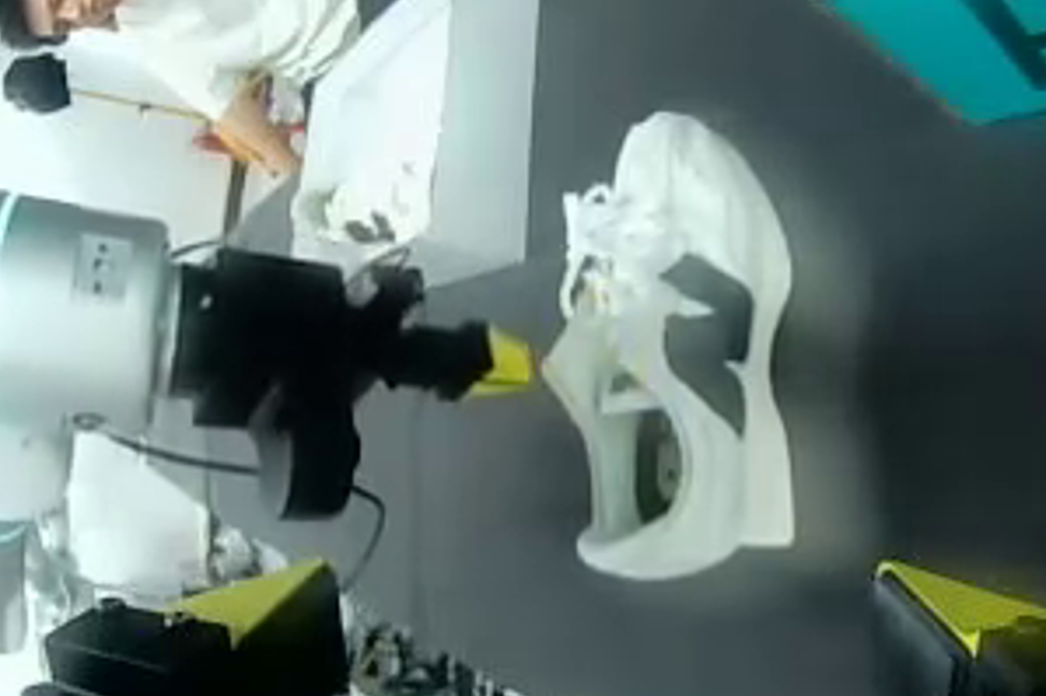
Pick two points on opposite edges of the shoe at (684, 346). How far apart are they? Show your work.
Physical size ≈ 12.4 cm
Opposite edges: (557, 346), (771, 346)
Apparent size = 771 - 557 = 214 px
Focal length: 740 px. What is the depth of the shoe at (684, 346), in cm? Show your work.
Depth = focal length × physical size / apparent size = 740 × 12.4 / 214 = 42.9 cm
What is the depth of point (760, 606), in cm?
42.3
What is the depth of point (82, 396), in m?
0.234
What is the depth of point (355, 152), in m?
0.851
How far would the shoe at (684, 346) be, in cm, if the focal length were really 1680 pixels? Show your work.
Depth = focal length × physical size / apparent size = 1680 × 12.4 / 214 = 97.3 cm
